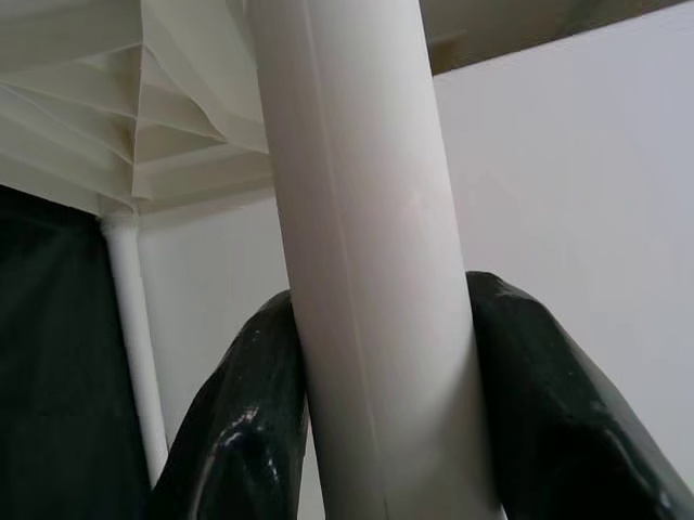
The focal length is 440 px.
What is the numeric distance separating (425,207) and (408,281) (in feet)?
0.04

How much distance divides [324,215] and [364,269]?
0.035ft

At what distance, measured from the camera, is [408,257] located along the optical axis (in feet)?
0.23

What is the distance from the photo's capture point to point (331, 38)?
0.227 ft

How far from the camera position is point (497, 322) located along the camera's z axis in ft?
0.22

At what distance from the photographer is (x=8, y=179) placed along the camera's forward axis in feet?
1.30

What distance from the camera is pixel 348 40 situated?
6.9cm

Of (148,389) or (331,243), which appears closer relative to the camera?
(331,243)

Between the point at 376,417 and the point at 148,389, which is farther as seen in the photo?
the point at 148,389

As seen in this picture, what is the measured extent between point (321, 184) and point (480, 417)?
0.04m

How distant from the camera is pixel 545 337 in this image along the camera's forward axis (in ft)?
0.20

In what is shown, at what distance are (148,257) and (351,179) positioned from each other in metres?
0.57

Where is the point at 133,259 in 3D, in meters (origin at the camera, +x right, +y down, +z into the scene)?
(-0.269, 0.007, 0.549)

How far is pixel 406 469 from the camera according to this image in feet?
0.22

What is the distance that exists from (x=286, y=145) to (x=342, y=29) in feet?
0.07

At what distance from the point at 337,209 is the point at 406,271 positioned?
14mm

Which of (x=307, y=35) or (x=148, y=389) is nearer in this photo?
(x=307, y=35)

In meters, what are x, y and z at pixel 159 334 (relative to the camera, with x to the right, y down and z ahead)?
(-0.248, 0.105, 0.575)

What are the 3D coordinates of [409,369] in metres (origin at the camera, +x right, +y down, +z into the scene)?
(0.009, 0.018, 0.066)

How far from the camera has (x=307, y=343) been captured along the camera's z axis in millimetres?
72

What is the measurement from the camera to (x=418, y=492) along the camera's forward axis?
6.6 centimetres
